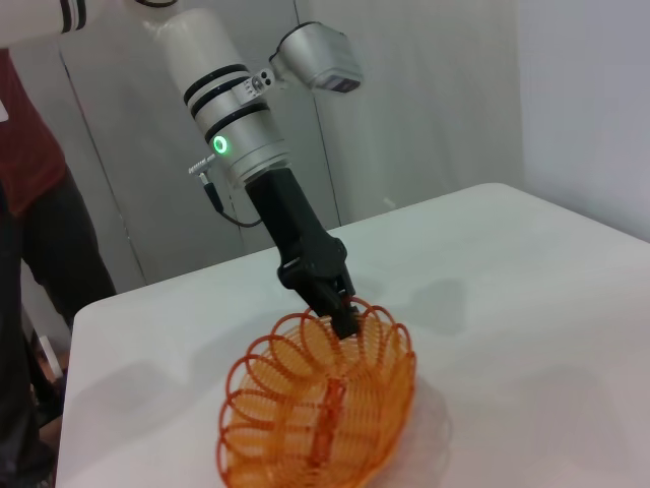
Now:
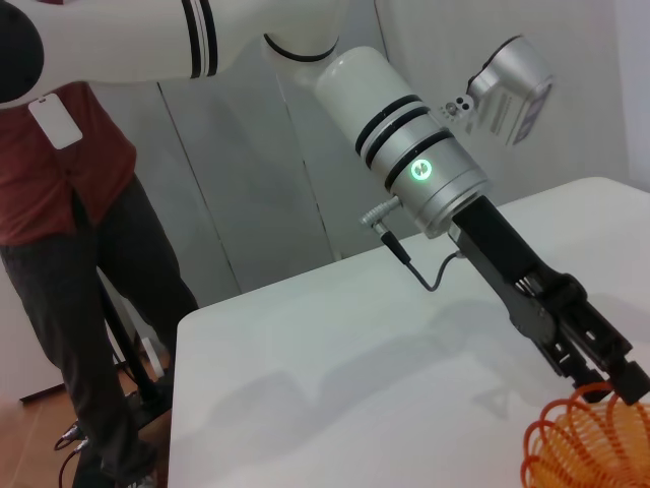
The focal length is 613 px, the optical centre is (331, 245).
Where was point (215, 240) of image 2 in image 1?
[123, 235]
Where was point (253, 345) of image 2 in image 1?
[154, 336]
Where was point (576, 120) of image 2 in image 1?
[478, 128]
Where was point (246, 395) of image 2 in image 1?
[144, 386]
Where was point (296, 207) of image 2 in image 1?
[209, 205]
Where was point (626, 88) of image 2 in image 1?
[522, 99]
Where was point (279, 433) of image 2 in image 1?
[177, 422]
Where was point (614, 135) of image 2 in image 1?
[512, 143]
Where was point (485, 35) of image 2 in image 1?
[398, 42]
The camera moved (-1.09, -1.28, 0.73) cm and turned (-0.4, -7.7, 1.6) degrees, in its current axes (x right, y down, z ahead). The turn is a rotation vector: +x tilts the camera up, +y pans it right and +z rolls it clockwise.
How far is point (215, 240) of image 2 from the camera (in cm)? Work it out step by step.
Same point in image 1: (123, 235)
Lens distortion: small
With the camera's turn undone = (123, 235) rotated by (0.4, 7.7, -1.6) degrees = (211, 236)
Shift in x = 211 - 215 = -4 px, too small to triangulate
Estimated depth: about 212.1 cm
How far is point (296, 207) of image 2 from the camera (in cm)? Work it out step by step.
Same point in image 1: (209, 205)
Lens distortion: small
With the camera's turn undone = (209, 205) rotated by (0.4, 7.7, -1.6) degrees = (292, 204)
Shift in x = 292 - 296 = -4 px, too small to triangulate
Estimated depth: about 212.4 cm
